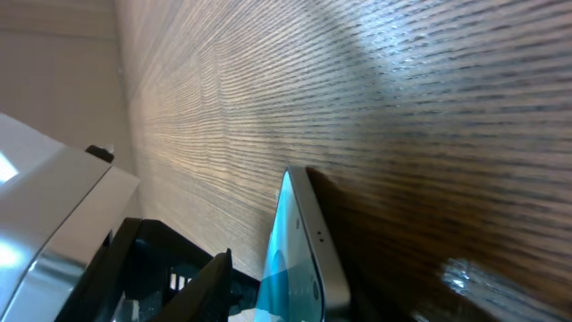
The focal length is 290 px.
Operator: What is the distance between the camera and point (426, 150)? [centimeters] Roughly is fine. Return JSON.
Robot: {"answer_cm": 8}
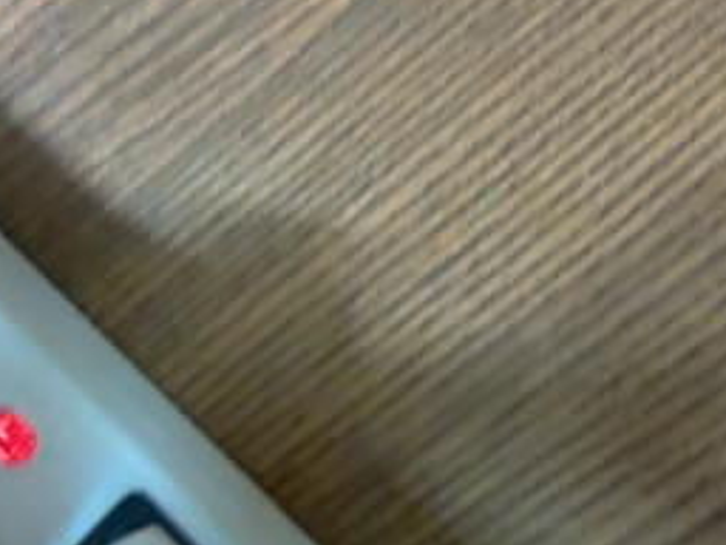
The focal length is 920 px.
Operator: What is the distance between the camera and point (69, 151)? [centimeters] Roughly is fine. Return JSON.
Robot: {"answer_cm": 14}
